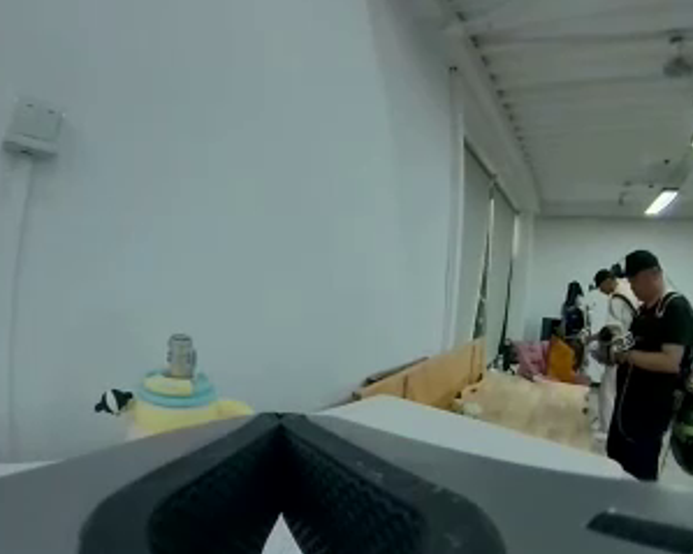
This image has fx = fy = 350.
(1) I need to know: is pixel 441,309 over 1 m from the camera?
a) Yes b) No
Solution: a) Yes
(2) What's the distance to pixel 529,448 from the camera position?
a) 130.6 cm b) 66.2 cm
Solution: b) 66.2 cm
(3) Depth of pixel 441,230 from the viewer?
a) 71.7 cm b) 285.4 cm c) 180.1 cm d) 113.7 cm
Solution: c) 180.1 cm
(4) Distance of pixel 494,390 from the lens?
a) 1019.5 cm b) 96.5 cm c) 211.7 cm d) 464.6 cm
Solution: c) 211.7 cm
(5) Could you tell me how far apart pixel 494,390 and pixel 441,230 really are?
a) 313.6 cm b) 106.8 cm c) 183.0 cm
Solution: b) 106.8 cm
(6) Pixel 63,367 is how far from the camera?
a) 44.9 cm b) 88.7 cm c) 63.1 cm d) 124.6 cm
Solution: a) 44.9 cm
